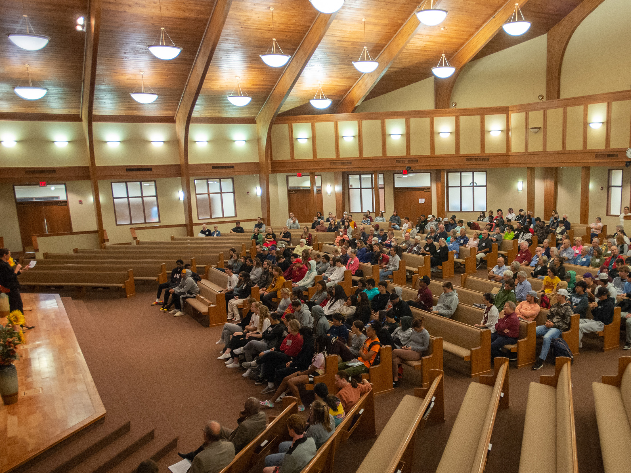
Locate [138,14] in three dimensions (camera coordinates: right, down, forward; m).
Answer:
(-3.92, -4.90, 10.55)

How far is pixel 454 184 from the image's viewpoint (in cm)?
1689

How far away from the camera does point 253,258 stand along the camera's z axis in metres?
12.2

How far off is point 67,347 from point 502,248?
891 cm

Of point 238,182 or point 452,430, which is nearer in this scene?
point 452,430

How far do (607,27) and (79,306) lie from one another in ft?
49.4

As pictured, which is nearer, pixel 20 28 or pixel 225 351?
pixel 225 351

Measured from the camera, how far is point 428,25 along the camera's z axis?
1255cm

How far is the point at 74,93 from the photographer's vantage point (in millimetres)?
13492

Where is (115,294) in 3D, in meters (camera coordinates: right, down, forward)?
(-4.59, 1.33, 10.96)

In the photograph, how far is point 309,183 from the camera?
58.8 feet

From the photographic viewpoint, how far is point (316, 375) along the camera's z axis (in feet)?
18.0

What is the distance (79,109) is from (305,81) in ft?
22.7

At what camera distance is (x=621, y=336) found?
6.39 meters

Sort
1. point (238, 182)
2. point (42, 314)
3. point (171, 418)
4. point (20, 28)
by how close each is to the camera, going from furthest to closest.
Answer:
point (238, 182) > point (20, 28) > point (42, 314) > point (171, 418)

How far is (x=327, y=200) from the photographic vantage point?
17885 millimetres

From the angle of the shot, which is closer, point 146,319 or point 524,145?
point 146,319

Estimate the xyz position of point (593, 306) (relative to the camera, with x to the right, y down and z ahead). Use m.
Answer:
(3.69, 0.93, 6.18)

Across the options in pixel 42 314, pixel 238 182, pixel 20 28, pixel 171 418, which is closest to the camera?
pixel 171 418

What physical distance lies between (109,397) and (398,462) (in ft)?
11.3

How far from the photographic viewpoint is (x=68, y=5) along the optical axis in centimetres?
999

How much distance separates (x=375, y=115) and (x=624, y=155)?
7357mm

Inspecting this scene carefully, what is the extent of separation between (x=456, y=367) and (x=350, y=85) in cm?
1187
